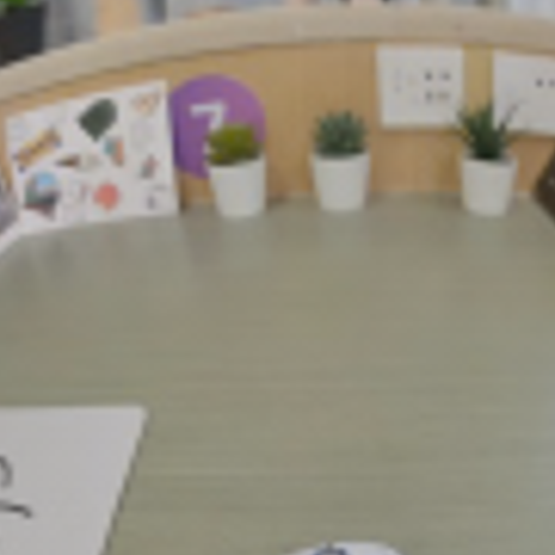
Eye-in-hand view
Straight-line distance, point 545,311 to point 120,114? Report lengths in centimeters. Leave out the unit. 47.0
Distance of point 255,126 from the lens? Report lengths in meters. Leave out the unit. 0.566
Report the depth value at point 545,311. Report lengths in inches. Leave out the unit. 13.9
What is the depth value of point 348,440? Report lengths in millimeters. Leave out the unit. 262
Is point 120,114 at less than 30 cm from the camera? No
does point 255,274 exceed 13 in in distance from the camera Yes
